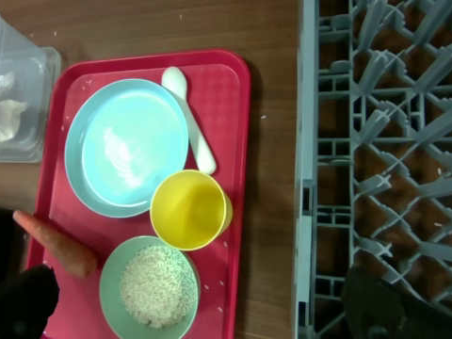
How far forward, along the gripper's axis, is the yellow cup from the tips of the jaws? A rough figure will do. 24 cm
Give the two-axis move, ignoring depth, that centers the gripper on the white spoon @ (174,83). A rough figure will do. 3 cm left and 1 cm up
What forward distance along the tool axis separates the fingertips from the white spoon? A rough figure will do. 34 cm
